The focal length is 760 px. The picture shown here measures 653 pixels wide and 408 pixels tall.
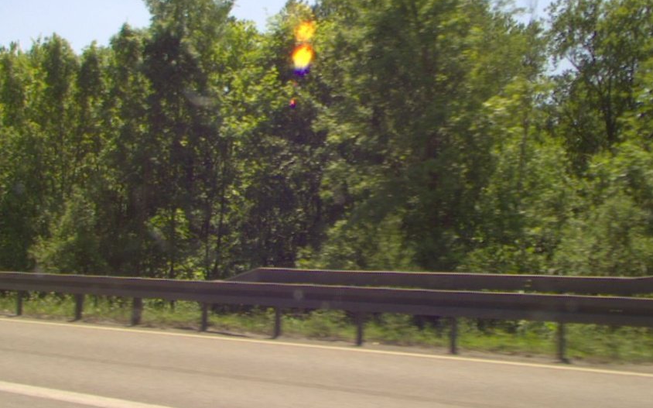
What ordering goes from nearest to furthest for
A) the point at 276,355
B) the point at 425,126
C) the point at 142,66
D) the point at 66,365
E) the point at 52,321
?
the point at 66,365 < the point at 276,355 < the point at 52,321 < the point at 425,126 < the point at 142,66

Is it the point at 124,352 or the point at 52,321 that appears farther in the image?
the point at 52,321

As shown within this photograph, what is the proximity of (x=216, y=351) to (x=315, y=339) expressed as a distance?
6.39 feet

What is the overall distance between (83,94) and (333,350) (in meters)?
18.3

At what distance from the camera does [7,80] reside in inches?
946

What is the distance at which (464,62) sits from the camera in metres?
16.2

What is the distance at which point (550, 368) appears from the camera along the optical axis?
27.3ft

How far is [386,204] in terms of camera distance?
1446cm

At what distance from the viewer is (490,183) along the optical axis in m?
21.4

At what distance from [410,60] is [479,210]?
362cm

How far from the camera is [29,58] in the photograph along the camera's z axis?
2986 cm

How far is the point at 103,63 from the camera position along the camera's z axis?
24481 mm

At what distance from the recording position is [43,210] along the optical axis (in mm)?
24164

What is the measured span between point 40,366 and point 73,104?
1856 centimetres

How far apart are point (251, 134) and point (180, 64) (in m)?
2.89

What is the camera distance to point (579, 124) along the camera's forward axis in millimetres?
44605

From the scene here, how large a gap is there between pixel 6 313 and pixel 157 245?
12.0 metres

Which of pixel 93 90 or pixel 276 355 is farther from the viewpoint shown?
pixel 93 90

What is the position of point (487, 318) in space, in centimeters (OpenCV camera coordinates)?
(194, 134, 933)

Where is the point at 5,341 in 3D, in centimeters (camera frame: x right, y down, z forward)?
(-429, 176, 979)

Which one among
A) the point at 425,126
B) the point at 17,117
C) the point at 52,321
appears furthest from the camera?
the point at 17,117

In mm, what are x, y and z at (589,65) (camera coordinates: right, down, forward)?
(13331, -6770, 39935)

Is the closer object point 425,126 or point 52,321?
point 52,321
